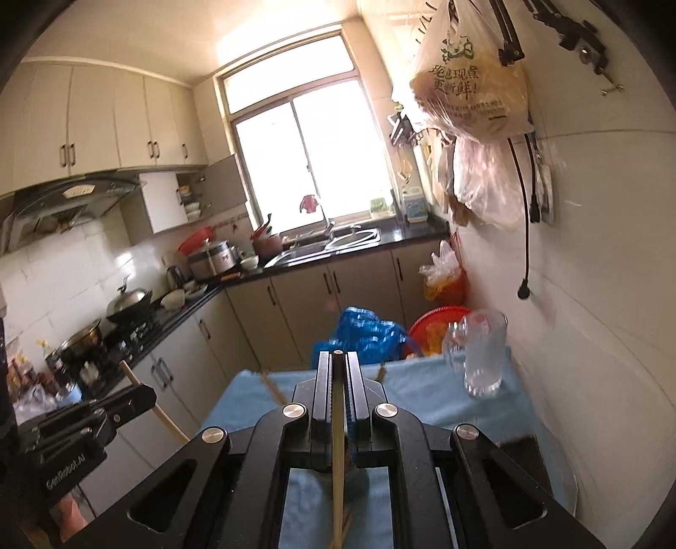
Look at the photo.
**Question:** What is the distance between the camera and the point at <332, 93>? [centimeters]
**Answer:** The point at <332, 93> sits about 161.4cm away.

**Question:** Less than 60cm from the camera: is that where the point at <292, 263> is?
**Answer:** no

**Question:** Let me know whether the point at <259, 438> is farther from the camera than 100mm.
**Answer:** no

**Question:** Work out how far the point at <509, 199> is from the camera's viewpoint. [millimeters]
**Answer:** Somewhere near 470mm.

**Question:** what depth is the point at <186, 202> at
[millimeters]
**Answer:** I'd say 1844mm.

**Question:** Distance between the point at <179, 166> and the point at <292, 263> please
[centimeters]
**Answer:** About 117.6cm apart.

